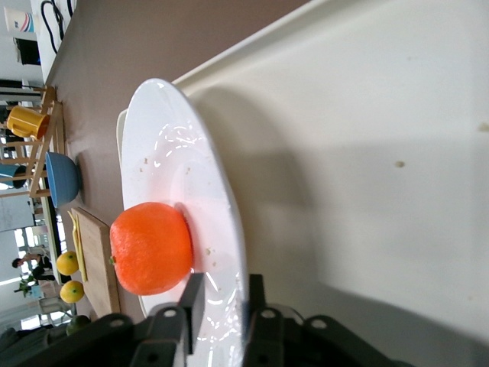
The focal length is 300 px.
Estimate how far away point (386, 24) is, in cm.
11.0
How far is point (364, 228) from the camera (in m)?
0.129
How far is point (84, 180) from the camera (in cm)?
65.6
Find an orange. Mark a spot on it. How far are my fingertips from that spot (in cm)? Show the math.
Where the fingertips would meet: at (226, 292), depth ≈ 16.4 cm
Orange: at (151, 248), depth ≈ 20.7 cm
Forward = object depth − fingertip depth = 20.7 − 16.4 = 4.3 cm
Right of the fingertips ≈ -5.6 cm
Down from the fingertips ≈ -1.5 cm
Straight-line distance = √(forward² + right² + down²) = √(4.3² + (-5.6)² + (-1.5)²) = 7.2 cm
